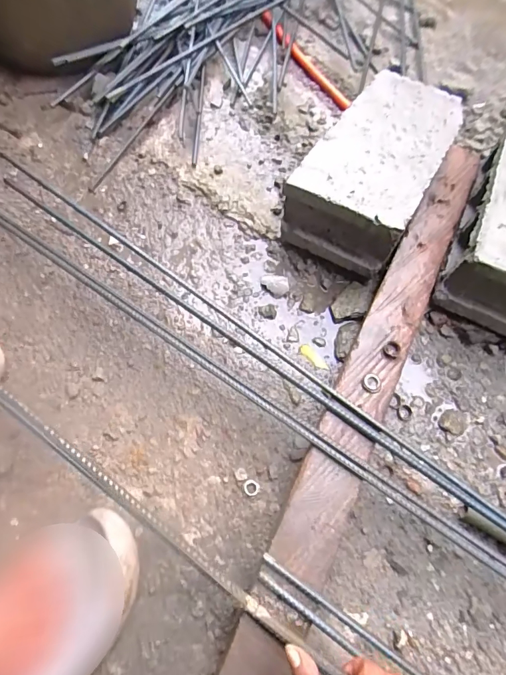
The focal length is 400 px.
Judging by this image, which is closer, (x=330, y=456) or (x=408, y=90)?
(x=330, y=456)

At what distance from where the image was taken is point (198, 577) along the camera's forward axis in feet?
1.58

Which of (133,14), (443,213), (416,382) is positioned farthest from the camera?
(133,14)

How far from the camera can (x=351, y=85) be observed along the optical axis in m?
0.94

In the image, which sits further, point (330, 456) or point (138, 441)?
point (138, 441)

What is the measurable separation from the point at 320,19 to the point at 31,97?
756mm

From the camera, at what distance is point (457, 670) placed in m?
0.47

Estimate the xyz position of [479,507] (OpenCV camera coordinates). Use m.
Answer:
(0.278, 0.209, 0.485)

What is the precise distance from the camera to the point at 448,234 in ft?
2.24

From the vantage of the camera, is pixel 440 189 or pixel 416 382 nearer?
pixel 416 382

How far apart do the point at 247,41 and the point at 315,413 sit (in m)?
0.91

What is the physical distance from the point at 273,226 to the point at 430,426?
1.450 feet

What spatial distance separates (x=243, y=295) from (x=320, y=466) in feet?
1.05

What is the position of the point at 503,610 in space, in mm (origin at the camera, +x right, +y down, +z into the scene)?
(314, 341, 496)

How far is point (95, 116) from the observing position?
0.88 m

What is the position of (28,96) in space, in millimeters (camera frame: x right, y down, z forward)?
(-496, -534, 876)

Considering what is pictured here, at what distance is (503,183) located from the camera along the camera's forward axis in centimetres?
61.7

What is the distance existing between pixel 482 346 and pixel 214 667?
0.58 meters

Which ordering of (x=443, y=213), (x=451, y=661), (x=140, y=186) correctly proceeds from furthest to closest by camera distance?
1. (x=140, y=186)
2. (x=443, y=213)
3. (x=451, y=661)

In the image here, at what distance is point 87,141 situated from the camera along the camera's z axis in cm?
84.5

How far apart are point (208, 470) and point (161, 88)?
0.83 m

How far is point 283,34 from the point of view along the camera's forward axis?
0.96 meters

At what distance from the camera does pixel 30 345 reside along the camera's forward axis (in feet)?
2.08
